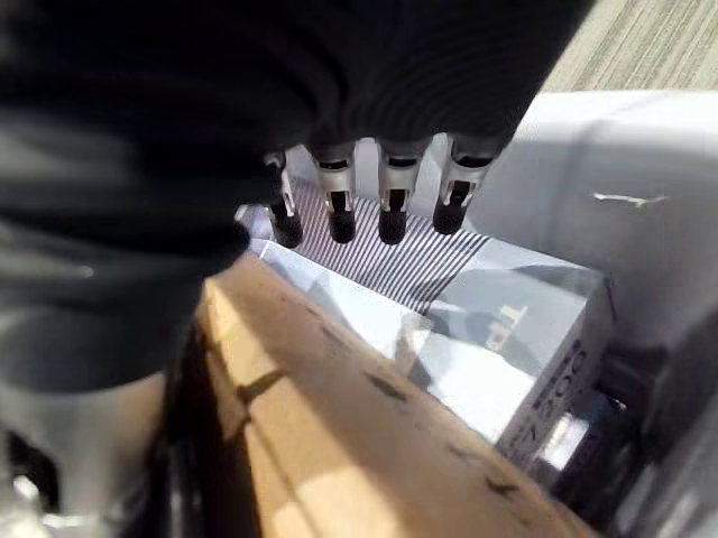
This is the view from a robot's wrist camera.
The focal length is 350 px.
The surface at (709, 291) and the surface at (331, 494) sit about 179 millimetres from each other.
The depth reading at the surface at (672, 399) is 196 millimetres.
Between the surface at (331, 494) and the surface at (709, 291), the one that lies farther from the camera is the surface at (709, 291).
